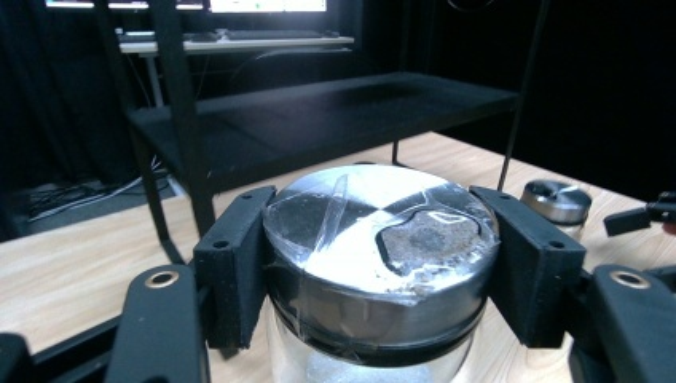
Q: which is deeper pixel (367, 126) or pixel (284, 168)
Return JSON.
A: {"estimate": "pixel (367, 126)"}
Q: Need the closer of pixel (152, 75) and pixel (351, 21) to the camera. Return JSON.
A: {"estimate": "pixel (152, 75)"}
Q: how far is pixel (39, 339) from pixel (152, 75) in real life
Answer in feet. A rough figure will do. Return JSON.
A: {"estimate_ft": 5}
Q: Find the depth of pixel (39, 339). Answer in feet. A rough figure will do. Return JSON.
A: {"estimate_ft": 1}
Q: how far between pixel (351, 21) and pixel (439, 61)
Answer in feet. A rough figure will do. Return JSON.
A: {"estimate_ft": 2}
